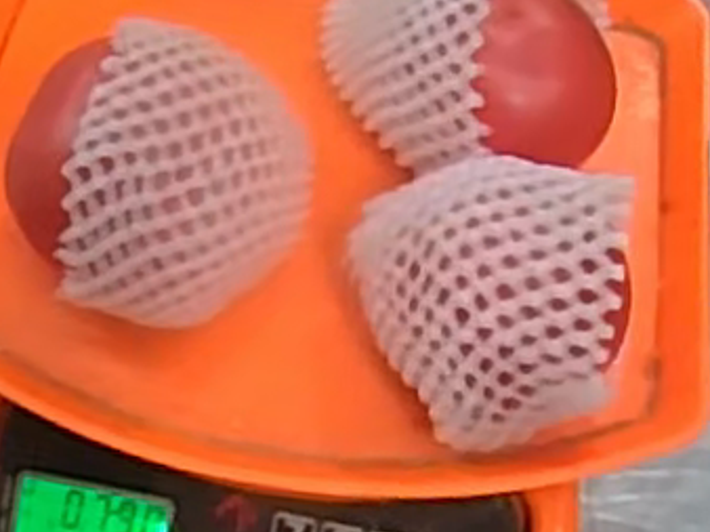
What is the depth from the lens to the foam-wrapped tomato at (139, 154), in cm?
43.8
